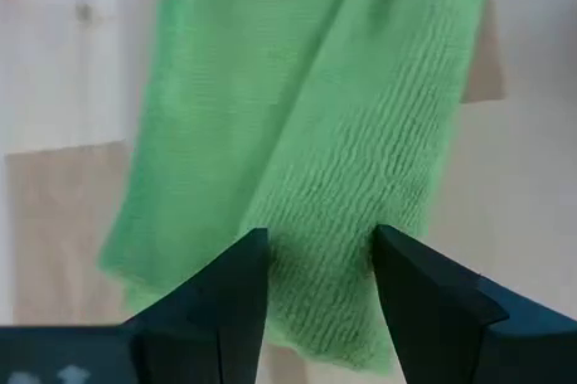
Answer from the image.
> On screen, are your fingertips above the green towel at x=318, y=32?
no
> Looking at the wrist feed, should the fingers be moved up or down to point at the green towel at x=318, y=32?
up
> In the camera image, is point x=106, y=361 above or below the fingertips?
below
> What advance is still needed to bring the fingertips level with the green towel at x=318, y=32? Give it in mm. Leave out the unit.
44
